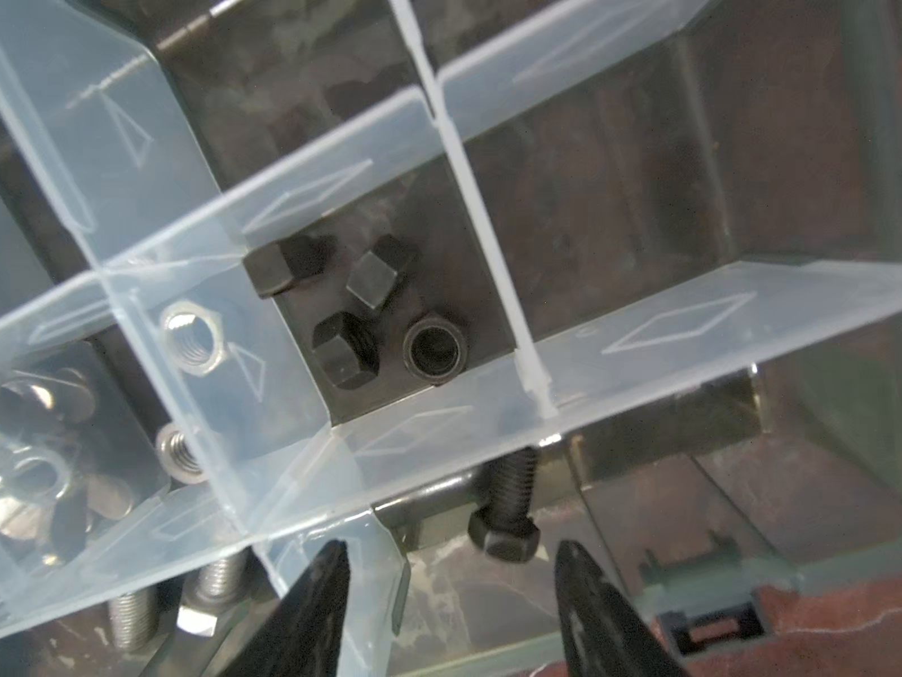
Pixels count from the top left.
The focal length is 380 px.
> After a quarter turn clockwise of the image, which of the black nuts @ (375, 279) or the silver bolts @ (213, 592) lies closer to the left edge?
the silver bolts
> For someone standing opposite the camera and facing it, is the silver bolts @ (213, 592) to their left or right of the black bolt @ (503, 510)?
right
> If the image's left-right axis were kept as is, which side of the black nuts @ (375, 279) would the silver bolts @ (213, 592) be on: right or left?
left
